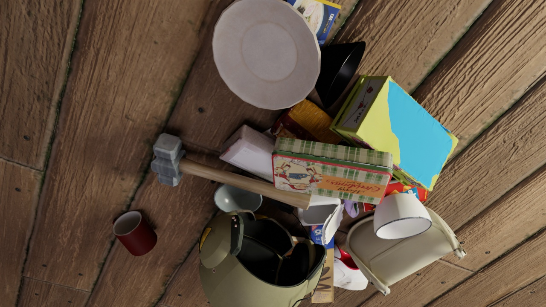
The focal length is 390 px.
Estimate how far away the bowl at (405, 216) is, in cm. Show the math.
Opposite edges: (373, 219), (431, 219)
Real span: about 12.3 cm
Span in pixels = 431 - 373 = 58 px
Distance from the camera = focal length * real span / span in pixels = 390 * 12.3 / 58 = 82.7 cm
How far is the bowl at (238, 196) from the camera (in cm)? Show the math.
Opposite edges: (214, 193), (259, 207)
Real span: about 10.5 cm
Span in pixels = sqrt((259 - 214)^2 + (207 - 193)^2) = 47 px
Distance from the camera = focal length * real span / span in pixels = 390 * 10.5 / 47 = 87.1 cm
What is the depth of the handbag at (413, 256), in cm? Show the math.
Opposite edges: (357, 266), (445, 221)
Real span: about 22.9 cm
Span in pixels = sqrt((445 - 357)^2 + (266 - 221)^2) = 99 px
Distance from the camera = focal length * real span / span in pixels = 390 * 22.9 / 99 = 90.2 cm
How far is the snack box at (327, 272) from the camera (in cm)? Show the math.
Opposite edges: (322, 225), (323, 303)
Real span: about 18.9 cm
Span in pixels = sqrt((323 - 322)^2 + (303 - 225)^2) = 78 px
Distance from the camera = focal length * real span / span in pixels = 390 * 18.9 / 78 = 94.5 cm
